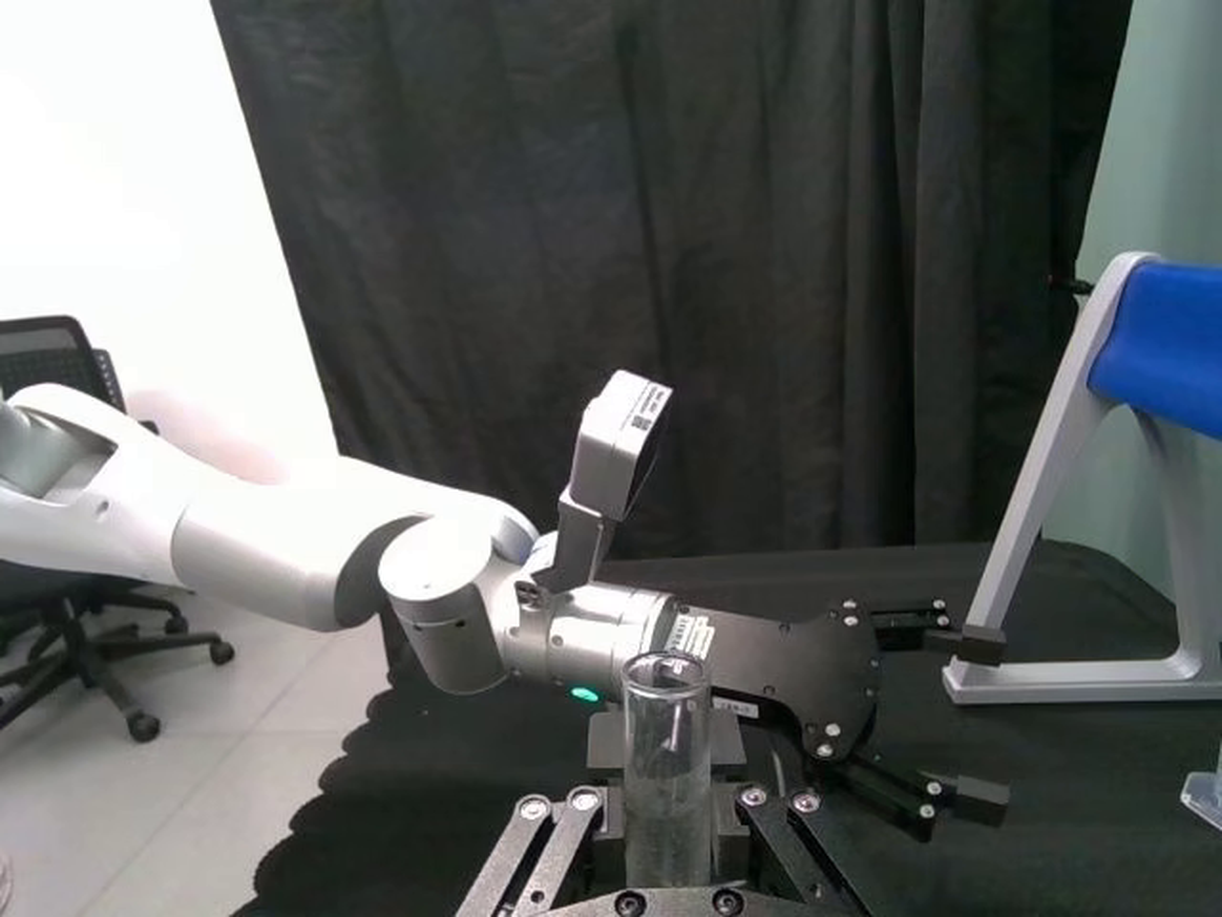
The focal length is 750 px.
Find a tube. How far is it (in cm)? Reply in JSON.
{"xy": [669, 778], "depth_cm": 14.3}
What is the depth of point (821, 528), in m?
1.11
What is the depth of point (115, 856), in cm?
138.3
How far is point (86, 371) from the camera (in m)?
1.97
